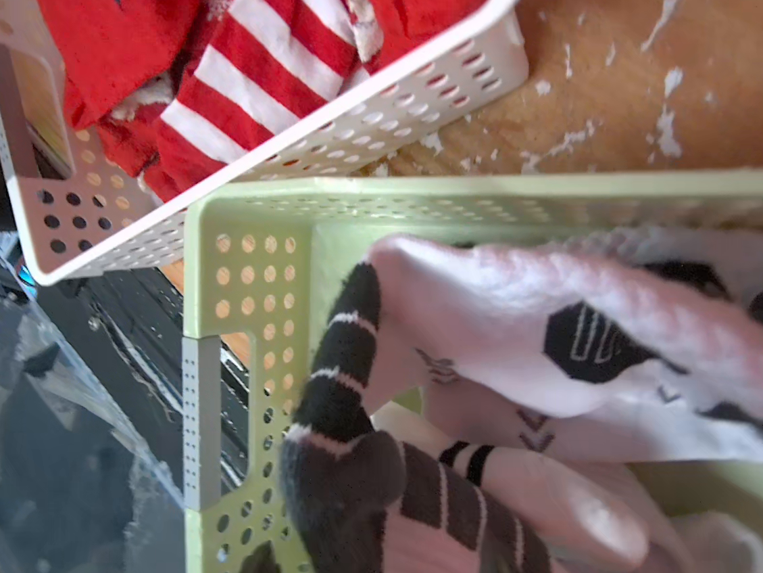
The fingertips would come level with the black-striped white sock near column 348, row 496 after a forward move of 1.6 centimetres.
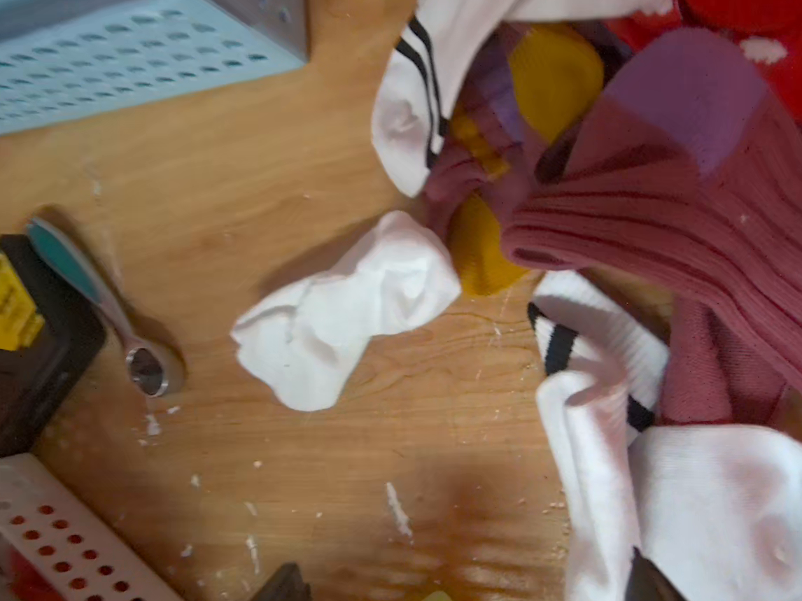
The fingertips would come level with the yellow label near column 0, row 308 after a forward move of 20.7 centimetres.
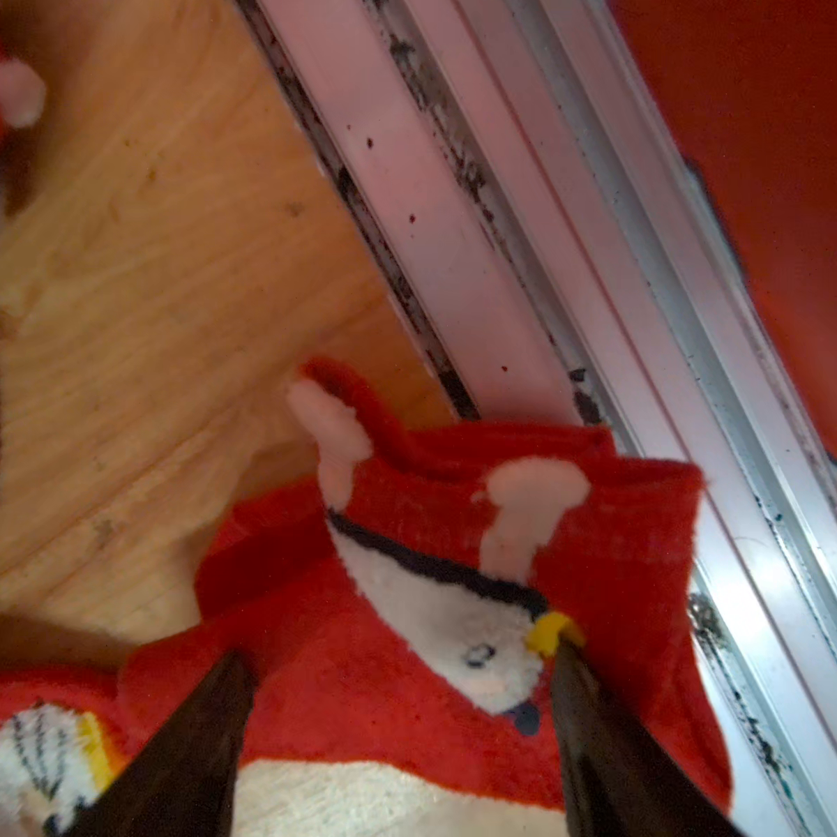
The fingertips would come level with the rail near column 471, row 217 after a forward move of 5.9 centimetres.
